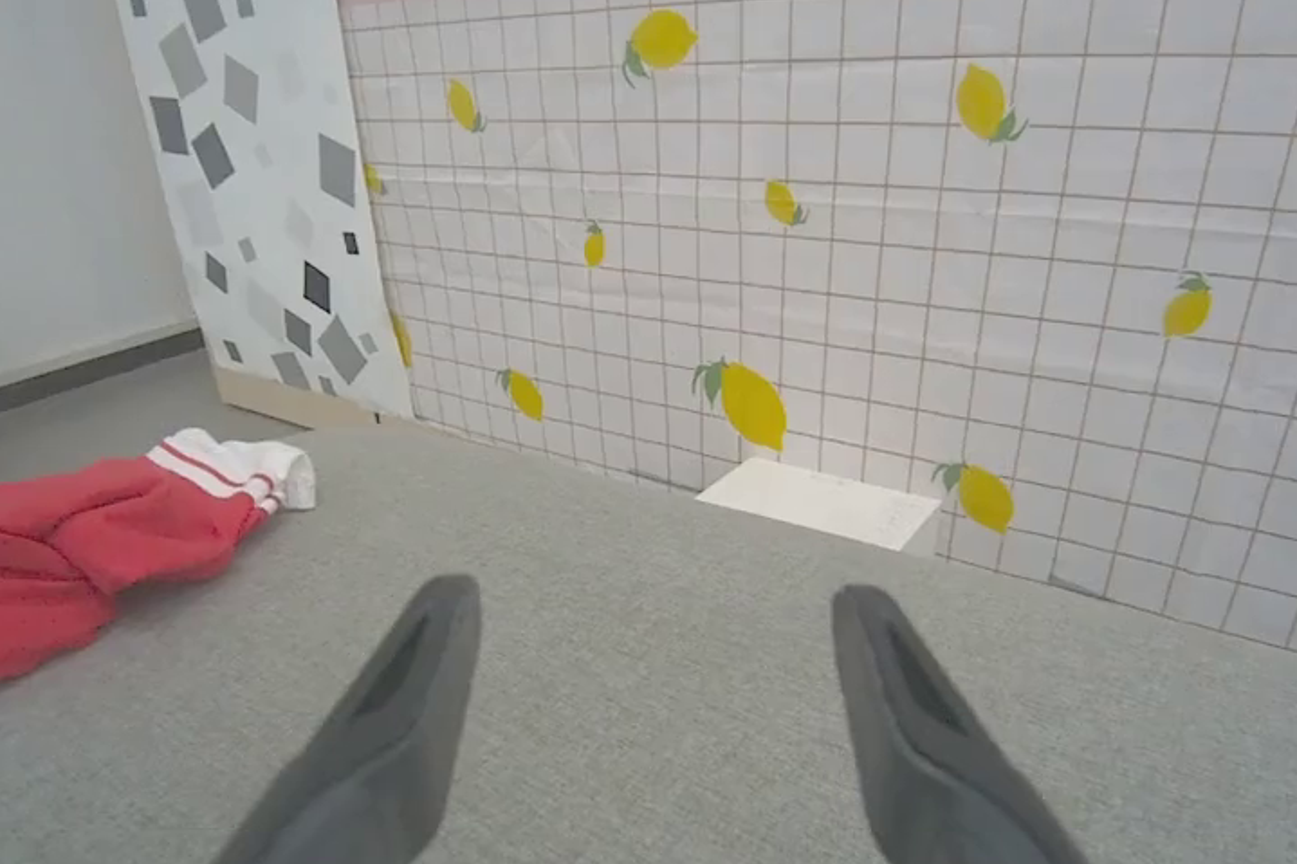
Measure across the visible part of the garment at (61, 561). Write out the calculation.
Actual span ≈ 6.7 cm
Endpoints: (38, 480), (86, 643)
Apparent span = sqrt((86 - 38)^2 + (643 - 480)^2) = 170 px
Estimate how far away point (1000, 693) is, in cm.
28.8
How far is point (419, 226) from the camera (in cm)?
113.2
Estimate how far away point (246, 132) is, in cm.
125.5
